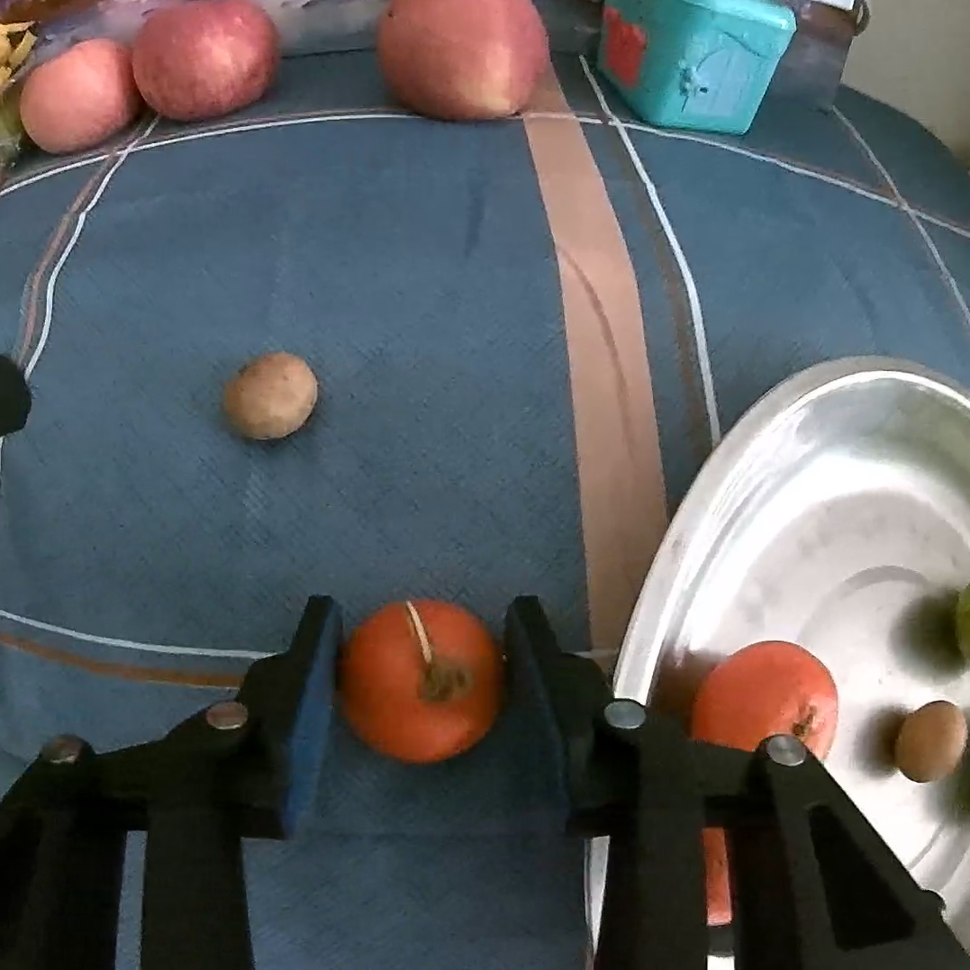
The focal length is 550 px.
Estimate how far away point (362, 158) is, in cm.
19.4
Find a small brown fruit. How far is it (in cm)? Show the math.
Position in the image: (273, 394)
Edges: (237, 431), (306, 363)
Apparent span = sqrt((306 - 237)**2 + (431 - 363)**2) = 97 px
Real span ~ 2.6 cm
Depth = focal length * real span / apparent span = 550 * 2.6 / 97 = 14.7 cm
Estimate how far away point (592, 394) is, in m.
0.15
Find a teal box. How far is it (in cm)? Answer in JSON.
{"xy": [693, 52], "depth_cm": 16.7}
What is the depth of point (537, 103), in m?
0.21
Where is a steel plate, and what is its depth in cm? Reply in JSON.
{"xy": [838, 520], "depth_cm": 13.4}
